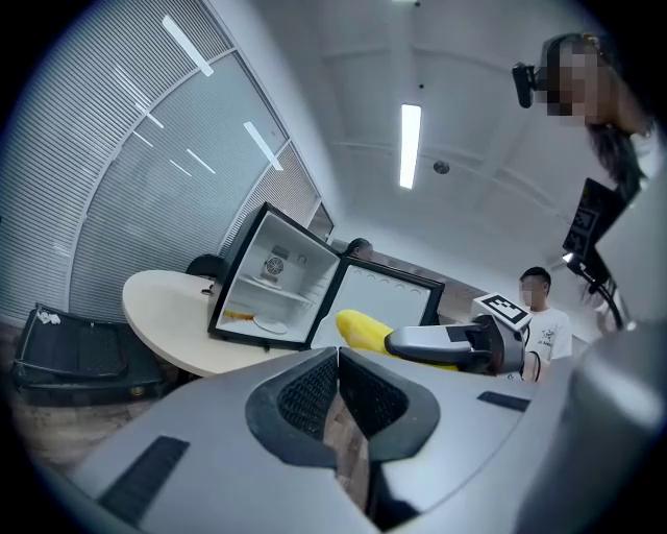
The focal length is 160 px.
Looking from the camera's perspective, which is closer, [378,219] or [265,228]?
[265,228]

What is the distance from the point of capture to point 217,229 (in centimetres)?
122.2

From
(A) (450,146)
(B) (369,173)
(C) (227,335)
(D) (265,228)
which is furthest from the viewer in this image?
(B) (369,173)

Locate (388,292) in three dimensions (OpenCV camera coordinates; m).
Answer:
(0.200, 0.092, 0.566)

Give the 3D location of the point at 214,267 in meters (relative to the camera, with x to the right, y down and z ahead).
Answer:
(-0.876, -0.003, 0.985)

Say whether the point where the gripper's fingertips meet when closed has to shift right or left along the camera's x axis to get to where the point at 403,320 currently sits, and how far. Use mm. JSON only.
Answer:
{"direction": "right", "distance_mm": 231}

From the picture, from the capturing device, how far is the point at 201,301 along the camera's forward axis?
0.606 metres

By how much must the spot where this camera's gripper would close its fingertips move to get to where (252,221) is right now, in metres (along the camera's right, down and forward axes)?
(-0.270, -0.202, 0.351)

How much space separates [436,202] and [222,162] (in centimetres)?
330.3

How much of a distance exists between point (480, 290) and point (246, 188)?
385.0cm

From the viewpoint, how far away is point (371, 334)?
16.0cm

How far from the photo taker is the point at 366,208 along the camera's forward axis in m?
3.207

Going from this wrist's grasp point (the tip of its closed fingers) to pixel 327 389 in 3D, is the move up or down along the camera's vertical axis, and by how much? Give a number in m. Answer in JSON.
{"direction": "down", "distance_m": 0.028}

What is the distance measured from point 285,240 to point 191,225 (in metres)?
0.985

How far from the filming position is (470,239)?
2.426 meters

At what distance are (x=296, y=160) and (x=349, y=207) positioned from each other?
1809 mm

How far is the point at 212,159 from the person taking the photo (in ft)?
3.030

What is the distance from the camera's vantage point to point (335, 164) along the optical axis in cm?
239.6

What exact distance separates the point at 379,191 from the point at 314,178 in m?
1.551

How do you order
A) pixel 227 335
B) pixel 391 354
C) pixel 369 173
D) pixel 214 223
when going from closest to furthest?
1. pixel 391 354
2. pixel 227 335
3. pixel 214 223
4. pixel 369 173

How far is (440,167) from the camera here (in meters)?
1.475

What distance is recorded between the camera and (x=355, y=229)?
10.432 ft

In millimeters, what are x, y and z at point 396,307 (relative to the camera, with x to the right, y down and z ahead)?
(222, 141, 534)

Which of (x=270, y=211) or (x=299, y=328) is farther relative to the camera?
(x=299, y=328)

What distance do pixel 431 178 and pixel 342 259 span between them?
2.640m

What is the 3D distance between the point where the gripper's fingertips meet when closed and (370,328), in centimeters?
6.7

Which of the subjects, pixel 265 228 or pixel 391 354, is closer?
pixel 391 354
